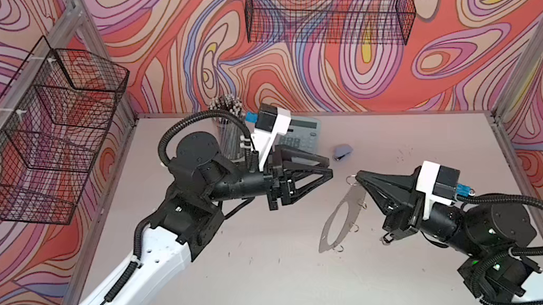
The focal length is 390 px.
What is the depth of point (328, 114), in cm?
128.8
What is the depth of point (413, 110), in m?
1.289
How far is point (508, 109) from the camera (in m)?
1.248
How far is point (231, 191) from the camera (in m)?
0.575
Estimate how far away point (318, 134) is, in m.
1.174
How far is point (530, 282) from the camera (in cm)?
52.3
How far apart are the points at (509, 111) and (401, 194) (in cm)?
90.8
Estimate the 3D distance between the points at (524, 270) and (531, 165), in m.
0.706
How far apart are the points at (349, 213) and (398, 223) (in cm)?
10.1
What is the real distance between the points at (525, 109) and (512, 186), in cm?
25.2
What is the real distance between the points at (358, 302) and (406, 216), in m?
0.386
